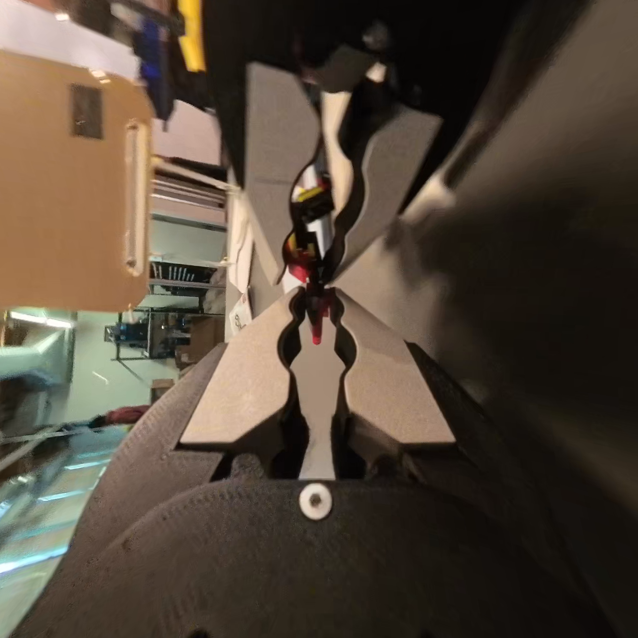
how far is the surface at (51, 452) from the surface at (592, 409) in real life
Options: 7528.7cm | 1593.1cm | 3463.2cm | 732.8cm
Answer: 732.8cm
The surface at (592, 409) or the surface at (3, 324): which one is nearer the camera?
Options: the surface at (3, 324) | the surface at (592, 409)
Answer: the surface at (592, 409)
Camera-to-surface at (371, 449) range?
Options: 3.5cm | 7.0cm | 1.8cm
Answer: 7.0cm
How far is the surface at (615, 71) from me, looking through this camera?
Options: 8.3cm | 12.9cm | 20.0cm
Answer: 8.3cm
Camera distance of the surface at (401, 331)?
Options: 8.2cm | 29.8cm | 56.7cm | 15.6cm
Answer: 15.6cm
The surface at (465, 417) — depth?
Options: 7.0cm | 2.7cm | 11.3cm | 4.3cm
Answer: 7.0cm
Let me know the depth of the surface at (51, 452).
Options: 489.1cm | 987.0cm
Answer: 489.1cm
